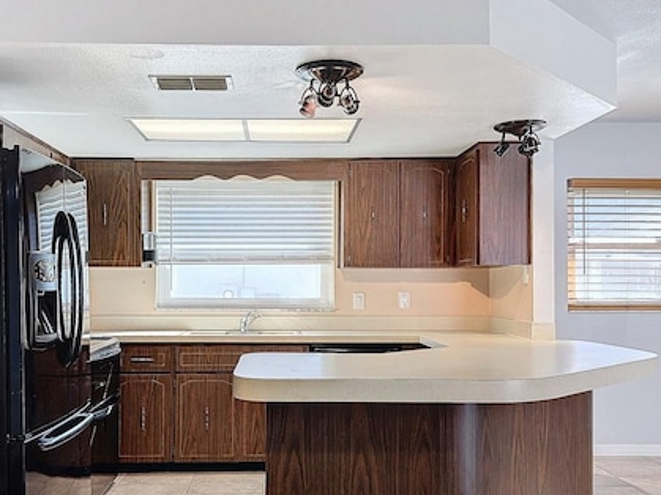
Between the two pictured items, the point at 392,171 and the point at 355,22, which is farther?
the point at 392,171

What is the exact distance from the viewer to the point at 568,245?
5411 mm

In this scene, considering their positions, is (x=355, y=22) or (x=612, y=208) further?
(x=612, y=208)

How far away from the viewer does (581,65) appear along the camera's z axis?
3.32 m

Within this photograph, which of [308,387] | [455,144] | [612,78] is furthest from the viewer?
[455,144]

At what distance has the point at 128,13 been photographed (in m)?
2.67

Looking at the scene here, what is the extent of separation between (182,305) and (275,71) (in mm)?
2733

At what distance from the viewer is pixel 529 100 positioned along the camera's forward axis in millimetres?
3550

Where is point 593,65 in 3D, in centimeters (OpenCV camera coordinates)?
(112, -78, 342)

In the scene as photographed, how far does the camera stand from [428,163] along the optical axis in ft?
17.1

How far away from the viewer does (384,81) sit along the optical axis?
320 centimetres

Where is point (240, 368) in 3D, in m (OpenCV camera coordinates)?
(-0.33, 0.45, 2.82)

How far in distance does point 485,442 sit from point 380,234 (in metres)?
2.48

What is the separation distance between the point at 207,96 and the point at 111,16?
2.63 ft

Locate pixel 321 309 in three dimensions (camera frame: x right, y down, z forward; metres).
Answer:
(-0.07, 0.44, 5.43)

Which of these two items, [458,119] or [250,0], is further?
[458,119]

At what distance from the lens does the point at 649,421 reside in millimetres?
5400

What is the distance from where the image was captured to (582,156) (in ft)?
17.9

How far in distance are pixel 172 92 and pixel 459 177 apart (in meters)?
2.28

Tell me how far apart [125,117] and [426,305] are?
2.61 metres

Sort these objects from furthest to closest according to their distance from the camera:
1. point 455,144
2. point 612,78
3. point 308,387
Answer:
point 455,144
point 612,78
point 308,387

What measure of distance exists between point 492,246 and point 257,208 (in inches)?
66.9

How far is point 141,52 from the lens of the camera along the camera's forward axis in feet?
9.05
